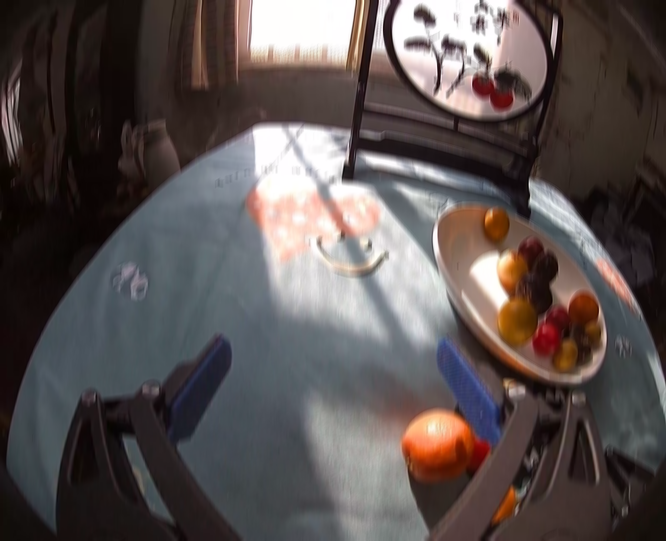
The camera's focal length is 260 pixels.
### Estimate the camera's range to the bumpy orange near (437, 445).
The bumpy orange near (437, 445) sits about 0.099 metres away.

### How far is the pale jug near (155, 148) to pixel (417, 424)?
Roughly 0.941 metres in a straight line.

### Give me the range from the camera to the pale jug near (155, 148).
The camera is 0.630 metres from the pale jug near (155, 148).

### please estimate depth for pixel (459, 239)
I'd say 0.273 metres.

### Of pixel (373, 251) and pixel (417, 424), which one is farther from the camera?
Pixel (373, 251) is farther.

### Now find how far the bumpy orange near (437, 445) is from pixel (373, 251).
About 0.192 metres.

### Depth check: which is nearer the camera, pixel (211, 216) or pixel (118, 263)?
Closer: pixel (118, 263)

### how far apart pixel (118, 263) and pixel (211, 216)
Roughly 0.119 metres in a straight line.

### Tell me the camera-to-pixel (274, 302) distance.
I'd say 0.198 metres.

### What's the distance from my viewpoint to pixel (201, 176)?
Depth: 0.323 metres.

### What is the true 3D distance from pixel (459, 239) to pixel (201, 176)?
Just about 0.357 metres.

